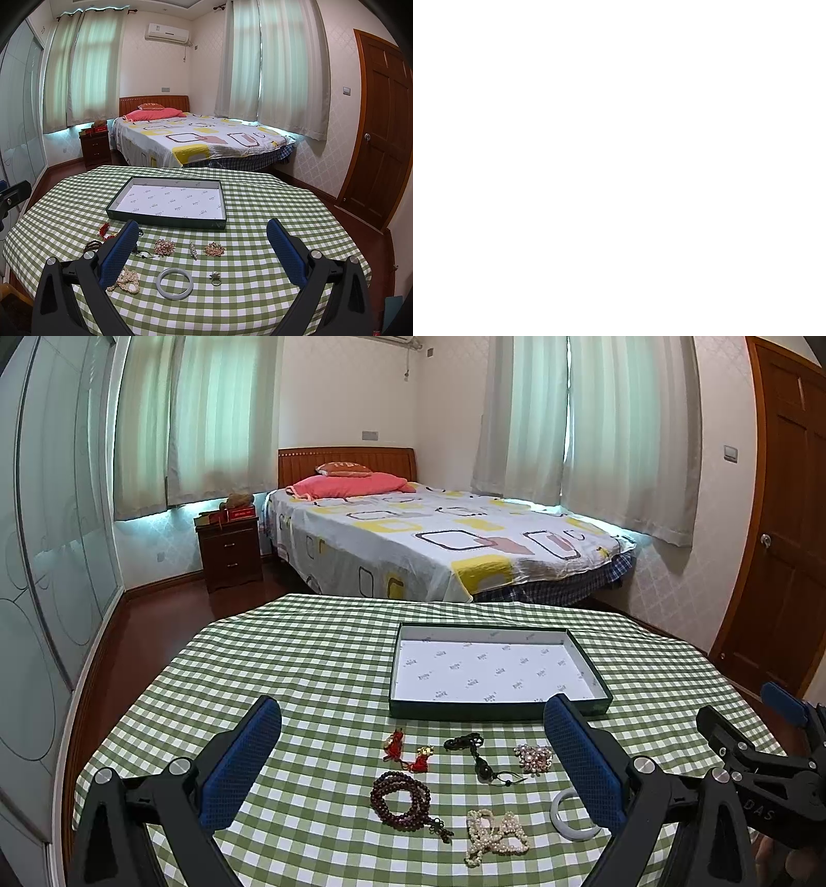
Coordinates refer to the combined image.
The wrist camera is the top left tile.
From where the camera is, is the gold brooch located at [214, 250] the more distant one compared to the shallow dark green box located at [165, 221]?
no
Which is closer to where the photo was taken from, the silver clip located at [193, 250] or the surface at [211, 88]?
the silver clip located at [193, 250]
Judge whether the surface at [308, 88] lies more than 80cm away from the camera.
yes
